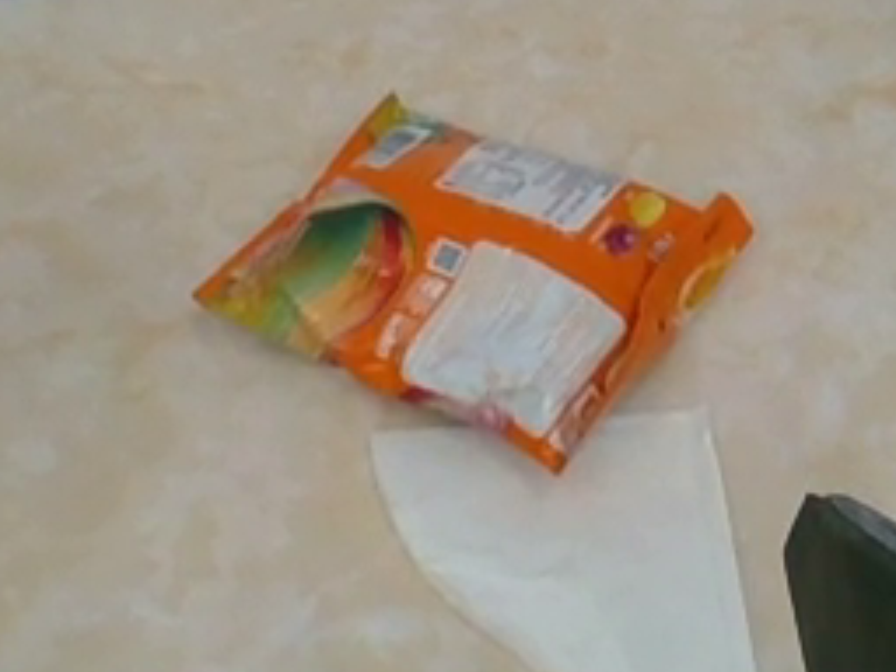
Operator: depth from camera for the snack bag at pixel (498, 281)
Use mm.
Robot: 474 millimeters, roughly.
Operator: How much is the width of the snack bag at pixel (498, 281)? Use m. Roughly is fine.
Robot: I'd put it at 0.14 meters.
